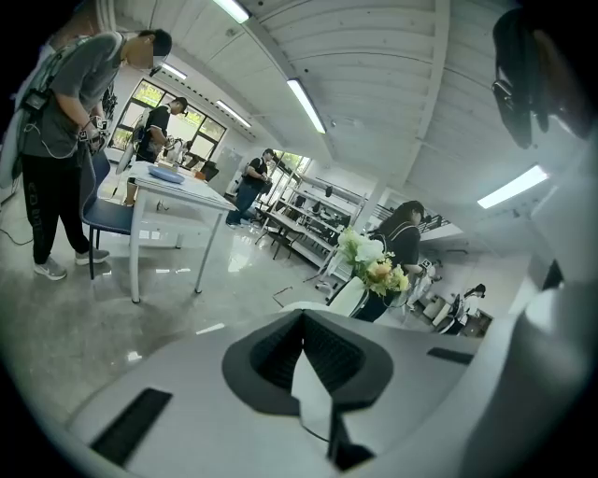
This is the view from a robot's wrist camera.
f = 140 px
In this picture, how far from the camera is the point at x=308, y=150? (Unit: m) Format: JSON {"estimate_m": 3.86}
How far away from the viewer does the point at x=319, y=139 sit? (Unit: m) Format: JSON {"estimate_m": 3.10}
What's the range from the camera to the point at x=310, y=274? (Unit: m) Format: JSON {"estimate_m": 2.68}
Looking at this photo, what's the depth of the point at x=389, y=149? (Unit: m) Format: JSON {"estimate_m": 2.14}
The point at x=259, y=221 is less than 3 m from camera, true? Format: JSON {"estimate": false}
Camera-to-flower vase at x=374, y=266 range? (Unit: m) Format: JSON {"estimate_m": 0.40}
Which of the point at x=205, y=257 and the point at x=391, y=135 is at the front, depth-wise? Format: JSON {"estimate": "point at x=205, y=257"}
